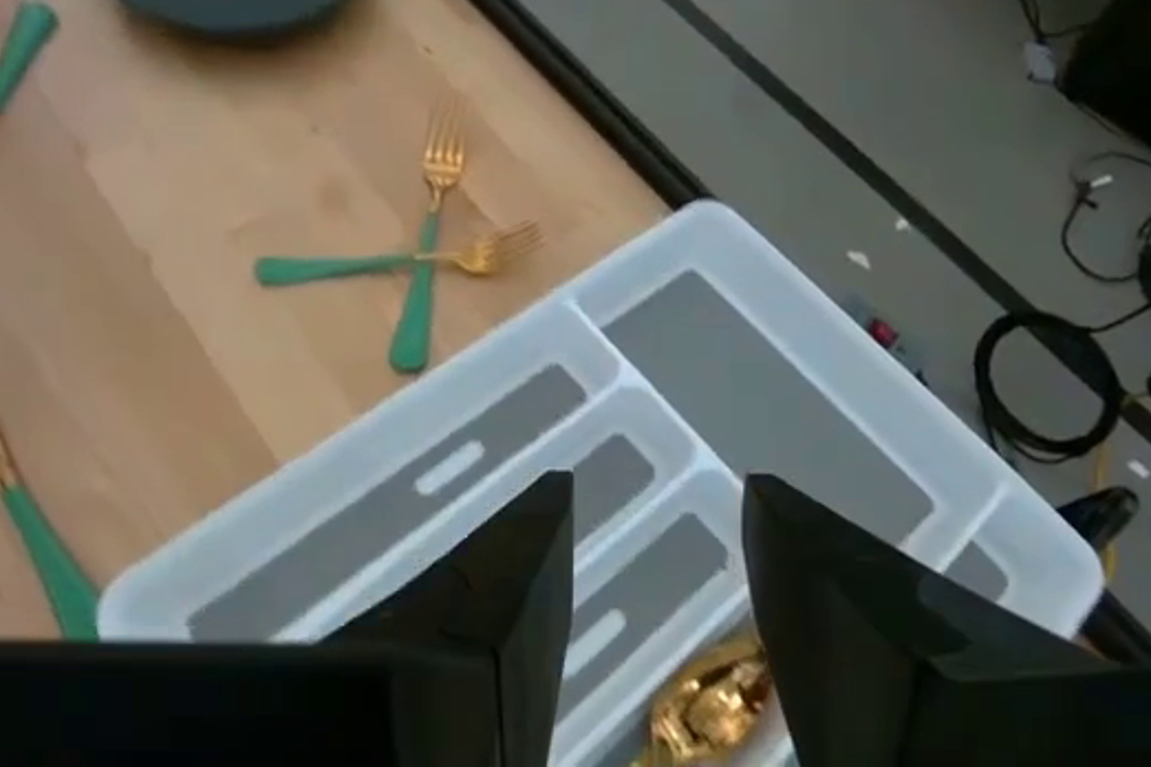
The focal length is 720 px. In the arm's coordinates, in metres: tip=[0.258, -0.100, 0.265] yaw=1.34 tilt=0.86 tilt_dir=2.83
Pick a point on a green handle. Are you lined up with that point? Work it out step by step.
Green handle: at (69, 589)
Going straight down, the gripper lands at: (561, 676)
Gap right in the image: about -0.235 m
Gap up in the image: about 0.033 m
Image right, in the arm's axes = (cos(yaw), sin(yaw)) = (cos(1.34), sin(1.34)) = (0.229, 0.973)
Image up, in the arm's axes = (-sin(yaw), cos(yaw)) = (-0.973, 0.229)
Move = gap right * image right + gap up * image up = -0.235 * (0.229, 0.973) + 0.033 * (-0.973, 0.229) = (-0.086, -0.221) m
Goal = tip + move = (0.258, -0.100) + (-0.086, -0.221) = (0.172, -0.321) m
Length of the move = sqrt((-0.086)^2 + (-0.221)^2) = 0.237 m
Lined up (within 0.02 m)? 0.237 >= 0.02, so no
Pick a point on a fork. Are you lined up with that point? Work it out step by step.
Fork: at (499, 247)
Going straight down, the gripper lands at: (561, 676)
Gap right in the image: about -0.047 m
Gap up in the image: about 0.255 m
Image right, in the arm's axes = (cos(yaw), sin(yaw)) = (cos(1.34), sin(1.34)) = (0.229, 0.973)
Image up, in the arm's axes = (-sin(yaw), cos(yaw)) = (-0.973, 0.229)
Move = gap right * image right + gap up * image up = -0.047 * (0.229, 0.973) + 0.255 * (-0.973, 0.229) = (-0.259, 0.013) m
Goal = tip + move = (0.258, -0.100) + (-0.259, 0.013) = (-0.001, -0.087) m
Length of the move = sqrt((-0.259)^2 + 0.013^2) = 0.259 m
Lined up (within 0.02 m)? 0.259 >= 0.02, so no
